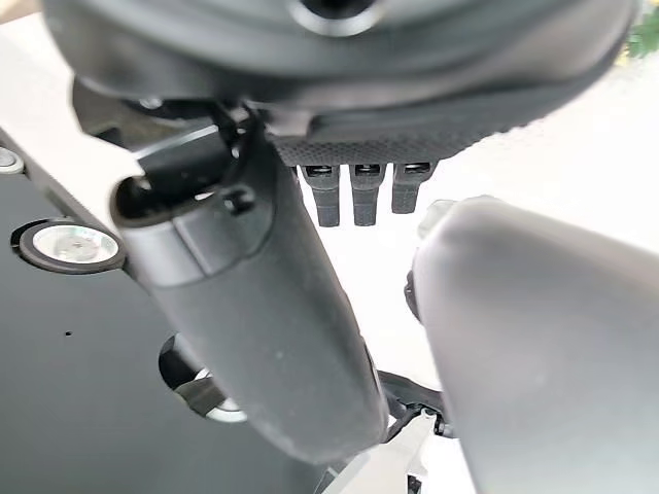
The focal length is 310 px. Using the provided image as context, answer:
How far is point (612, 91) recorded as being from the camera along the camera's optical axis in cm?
33.6

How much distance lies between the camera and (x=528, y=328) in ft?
0.225

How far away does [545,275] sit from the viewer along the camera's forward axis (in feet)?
0.243

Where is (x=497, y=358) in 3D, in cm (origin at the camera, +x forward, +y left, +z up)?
(7.0, -3.8, -2.3)

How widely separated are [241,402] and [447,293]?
6.5cm

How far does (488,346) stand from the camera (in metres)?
0.073

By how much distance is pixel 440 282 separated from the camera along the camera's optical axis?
9.8 cm

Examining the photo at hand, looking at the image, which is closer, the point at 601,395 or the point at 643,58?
the point at 601,395

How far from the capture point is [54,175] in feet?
2.573

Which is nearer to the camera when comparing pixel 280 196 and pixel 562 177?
pixel 280 196

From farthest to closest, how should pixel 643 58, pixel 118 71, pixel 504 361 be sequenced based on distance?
pixel 643 58 → pixel 504 361 → pixel 118 71

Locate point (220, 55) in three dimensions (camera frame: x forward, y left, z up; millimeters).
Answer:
(44, 15, 28)

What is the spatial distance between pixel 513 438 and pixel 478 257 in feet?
0.160

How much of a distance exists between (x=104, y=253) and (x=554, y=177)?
83.3cm

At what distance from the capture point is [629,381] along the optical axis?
0.233 feet

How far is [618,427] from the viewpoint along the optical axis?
6.8cm

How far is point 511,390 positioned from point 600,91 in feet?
1.427

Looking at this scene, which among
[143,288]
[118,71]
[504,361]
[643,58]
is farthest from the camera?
[143,288]

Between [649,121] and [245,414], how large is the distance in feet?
1.580

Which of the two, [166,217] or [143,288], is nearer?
[166,217]

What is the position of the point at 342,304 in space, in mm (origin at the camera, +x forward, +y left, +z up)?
(65, -3, -10)

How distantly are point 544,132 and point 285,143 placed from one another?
406 millimetres

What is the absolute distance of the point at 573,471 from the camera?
0.068 meters
